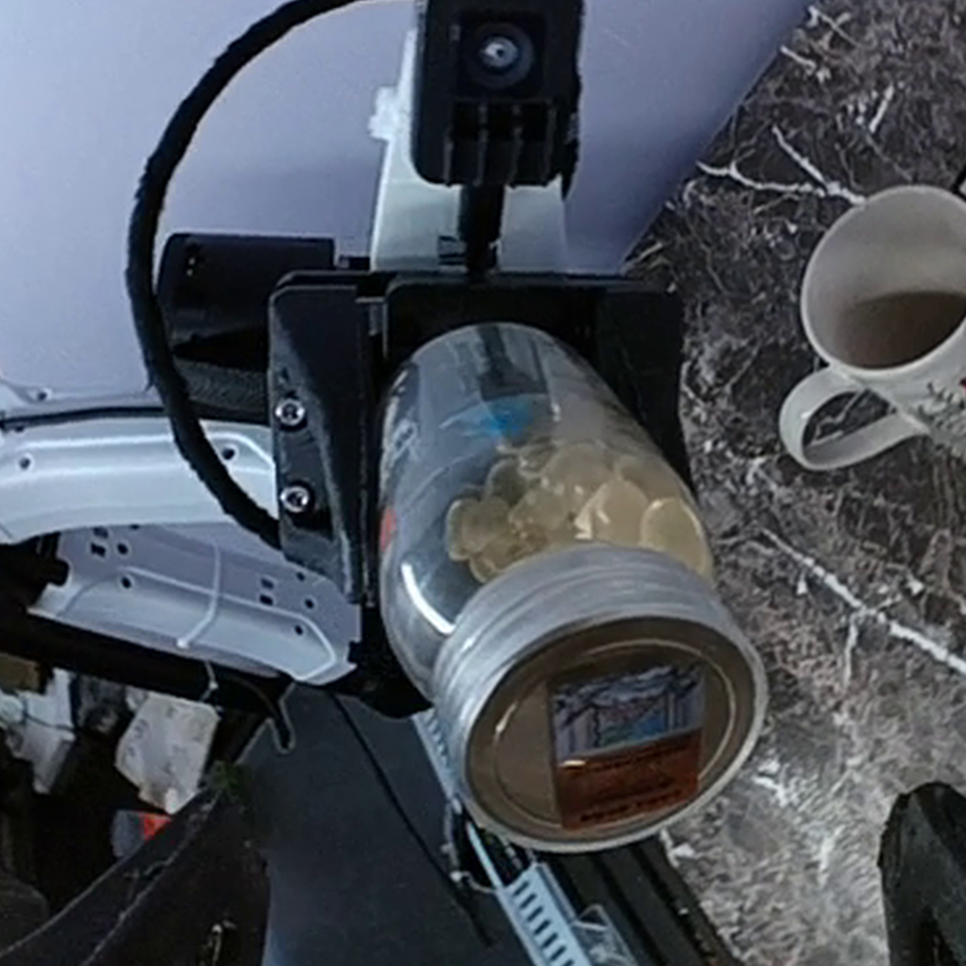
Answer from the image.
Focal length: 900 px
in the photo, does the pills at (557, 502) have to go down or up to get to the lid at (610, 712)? Down
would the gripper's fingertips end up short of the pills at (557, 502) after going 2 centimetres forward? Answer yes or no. Yes
